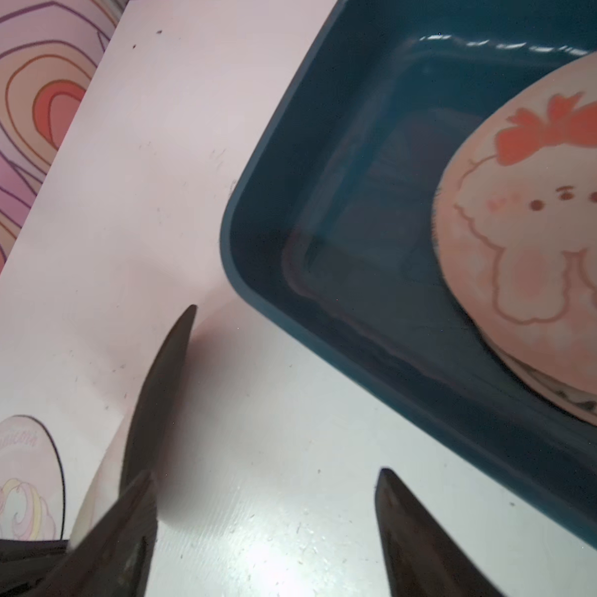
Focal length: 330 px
Estimate how far the box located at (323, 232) sits to the left or right of the gripper tips. Answer in cm. Answer in JSON. Positive means right.
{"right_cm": 3.9}
To point the jaws dead-on at the pink rabbit coaster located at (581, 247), how much should they move horizontally and vertically in the gripper's frame? Answer in cm. Answer in JSON. Count right and down as positive.
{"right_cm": 15.4, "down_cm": -3.5}
The box: how far above or below the gripper axis, as the wrist camera sees it? Answer in cm. Answer in JSON. Count down as positive.
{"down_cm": -1.5}
